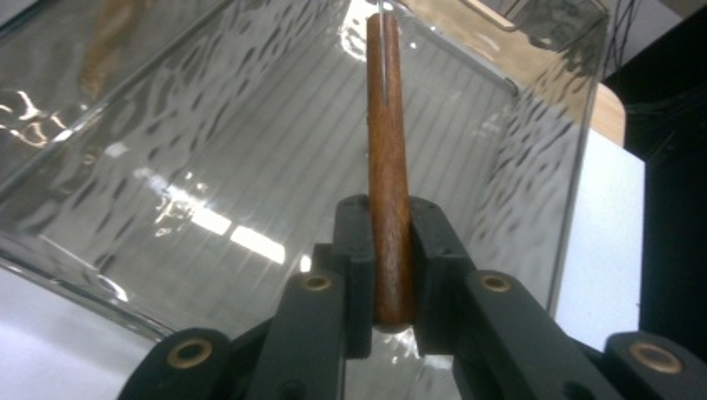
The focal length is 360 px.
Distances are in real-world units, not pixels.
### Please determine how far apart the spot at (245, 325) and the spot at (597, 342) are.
about 210 mm

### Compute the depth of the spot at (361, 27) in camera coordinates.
about 249 mm

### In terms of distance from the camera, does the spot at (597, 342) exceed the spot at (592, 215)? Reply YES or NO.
NO

